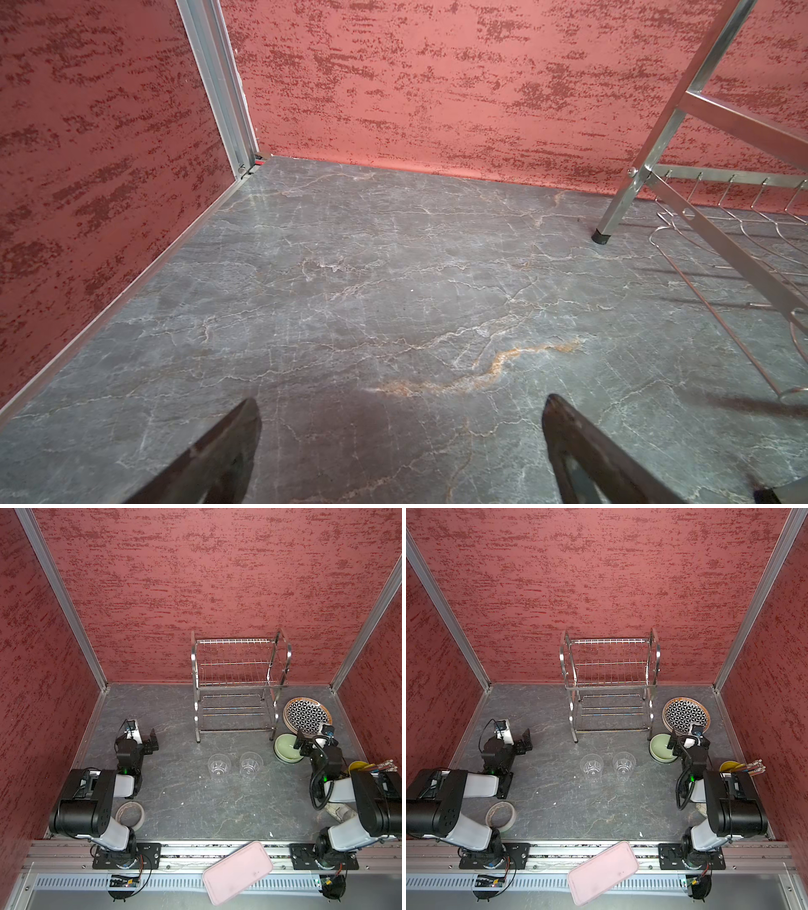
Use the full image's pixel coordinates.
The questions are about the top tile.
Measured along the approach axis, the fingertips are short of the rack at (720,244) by 12.4 centimetres.
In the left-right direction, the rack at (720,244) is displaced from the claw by 23.7 centimetres right.
